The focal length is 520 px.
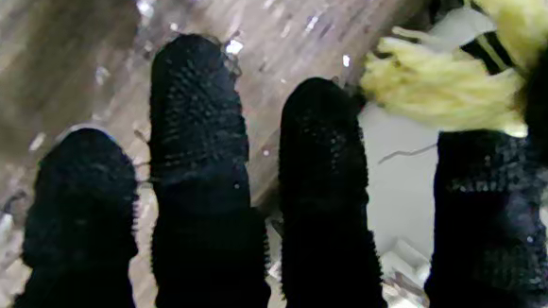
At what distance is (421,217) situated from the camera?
0.810ft

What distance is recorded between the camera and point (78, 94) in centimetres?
13.2

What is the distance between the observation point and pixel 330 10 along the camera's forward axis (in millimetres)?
201

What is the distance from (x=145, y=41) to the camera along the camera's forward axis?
13.9 cm

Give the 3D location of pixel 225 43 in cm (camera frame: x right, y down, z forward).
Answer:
(-1.5, -3.5, 16.4)

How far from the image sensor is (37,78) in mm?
120

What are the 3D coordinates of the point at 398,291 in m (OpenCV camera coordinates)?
(0.059, 0.065, 0.243)

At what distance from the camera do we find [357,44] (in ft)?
0.78

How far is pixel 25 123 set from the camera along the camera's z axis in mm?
124

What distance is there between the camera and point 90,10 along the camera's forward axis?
120mm

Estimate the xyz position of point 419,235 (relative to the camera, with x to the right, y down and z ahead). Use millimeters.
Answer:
(70, 39, 245)

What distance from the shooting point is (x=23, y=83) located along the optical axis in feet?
0.39
